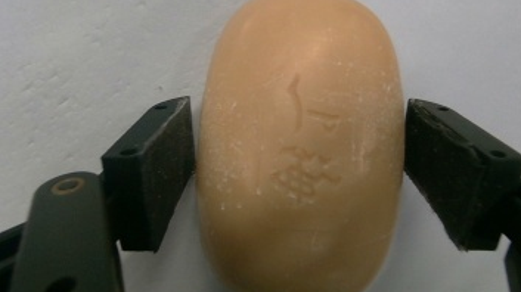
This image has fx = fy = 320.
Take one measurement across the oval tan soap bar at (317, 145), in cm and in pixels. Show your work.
Real size ≈ 5.6 cm
Edges: (200, 143), (402, 148)
Size in pixels = √((402 - 200)² + (148 - 143)²) = 202 px
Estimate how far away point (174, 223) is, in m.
0.10
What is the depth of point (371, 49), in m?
0.09
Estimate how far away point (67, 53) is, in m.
0.11
